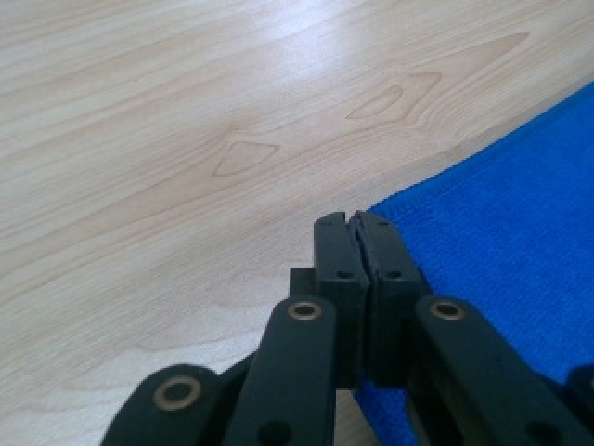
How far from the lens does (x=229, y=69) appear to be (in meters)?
0.20

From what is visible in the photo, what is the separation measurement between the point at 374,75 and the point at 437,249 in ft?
0.33

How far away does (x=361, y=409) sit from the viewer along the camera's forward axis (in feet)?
0.36

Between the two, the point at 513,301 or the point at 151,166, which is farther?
the point at 151,166

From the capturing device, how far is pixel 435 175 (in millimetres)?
178

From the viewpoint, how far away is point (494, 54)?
0.726 feet

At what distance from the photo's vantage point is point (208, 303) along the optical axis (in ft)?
0.48

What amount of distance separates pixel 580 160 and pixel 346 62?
12.3 centimetres

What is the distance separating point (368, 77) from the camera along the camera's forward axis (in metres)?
0.21

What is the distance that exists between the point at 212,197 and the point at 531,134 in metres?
0.15

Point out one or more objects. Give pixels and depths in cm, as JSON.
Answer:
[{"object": "cloth", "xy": [583, 214], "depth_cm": 17.1}]

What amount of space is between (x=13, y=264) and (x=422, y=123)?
0.598ft

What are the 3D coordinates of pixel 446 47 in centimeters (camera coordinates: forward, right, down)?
(22.2, 8.4, -9.8)

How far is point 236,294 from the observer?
0.490ft

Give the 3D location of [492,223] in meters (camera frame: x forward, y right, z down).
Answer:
(0.168, 0.083, 0.000)

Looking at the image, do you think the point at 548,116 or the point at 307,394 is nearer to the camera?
the point at 307,394

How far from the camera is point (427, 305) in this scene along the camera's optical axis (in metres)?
0.07

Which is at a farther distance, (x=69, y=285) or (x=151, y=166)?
(x=151, y=166)
